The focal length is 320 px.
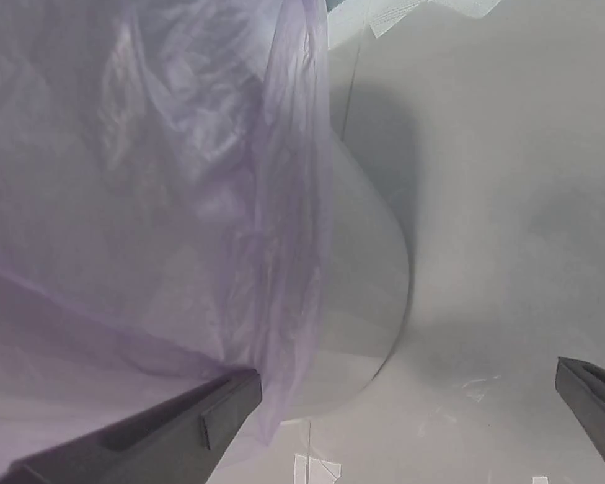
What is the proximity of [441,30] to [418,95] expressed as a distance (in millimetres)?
107

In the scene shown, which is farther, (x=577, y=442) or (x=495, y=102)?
(x=495, y=102)

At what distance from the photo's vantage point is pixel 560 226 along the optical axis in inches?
5.59

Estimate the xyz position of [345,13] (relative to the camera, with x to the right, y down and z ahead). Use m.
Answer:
(0.043, -0.327, 0.400)

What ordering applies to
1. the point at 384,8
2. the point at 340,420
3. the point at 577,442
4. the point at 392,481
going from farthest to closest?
the point at 384,8
the point at 340,420
the point at 392,481
the point at 577,442

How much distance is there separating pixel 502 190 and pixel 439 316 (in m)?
0.091

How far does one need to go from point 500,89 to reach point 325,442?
0.289 metres

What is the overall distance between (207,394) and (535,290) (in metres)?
0.159

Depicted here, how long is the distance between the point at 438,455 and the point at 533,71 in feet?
0.933

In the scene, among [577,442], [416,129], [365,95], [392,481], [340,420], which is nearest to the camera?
[577,442]

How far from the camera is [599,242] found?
0.405ft

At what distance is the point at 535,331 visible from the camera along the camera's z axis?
0.433ft

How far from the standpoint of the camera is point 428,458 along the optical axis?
144mm

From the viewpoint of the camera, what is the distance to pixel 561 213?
144mm

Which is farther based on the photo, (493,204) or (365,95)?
(365,95)

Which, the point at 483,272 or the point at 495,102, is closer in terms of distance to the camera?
the point at 483,272

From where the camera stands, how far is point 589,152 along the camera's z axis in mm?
142

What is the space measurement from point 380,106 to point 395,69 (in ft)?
0.182

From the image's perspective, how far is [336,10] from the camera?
0.389 metres

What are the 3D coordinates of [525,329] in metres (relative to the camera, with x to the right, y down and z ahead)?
(0.112, 0.048, 0.136)

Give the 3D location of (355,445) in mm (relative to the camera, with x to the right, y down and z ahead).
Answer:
(24, 120, 174)

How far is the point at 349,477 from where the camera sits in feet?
0.550

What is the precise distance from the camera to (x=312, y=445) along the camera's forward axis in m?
0.191
